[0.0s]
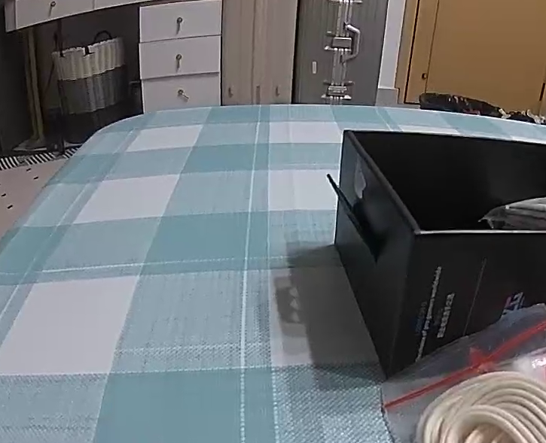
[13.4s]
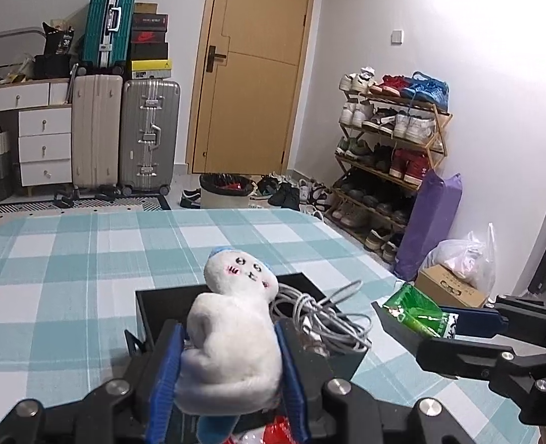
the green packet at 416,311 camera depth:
15.3 centimeters
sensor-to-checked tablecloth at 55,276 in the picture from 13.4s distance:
33.2 centimeters
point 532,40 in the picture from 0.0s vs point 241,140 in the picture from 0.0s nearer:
point 241,140 in the picture from 0.0s
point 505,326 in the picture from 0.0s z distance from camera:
16.2 centimeters
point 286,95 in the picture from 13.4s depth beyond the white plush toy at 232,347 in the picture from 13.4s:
247.0 centimeters
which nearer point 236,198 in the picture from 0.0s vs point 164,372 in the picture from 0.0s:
point 164,372 in the picture from 0.0s
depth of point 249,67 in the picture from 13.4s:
230.1 centimeters
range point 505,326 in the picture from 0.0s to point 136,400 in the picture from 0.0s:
15.7 centimeters
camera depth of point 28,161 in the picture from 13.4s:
140.0 centimeters
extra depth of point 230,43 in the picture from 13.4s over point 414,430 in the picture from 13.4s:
207.6 centimeters
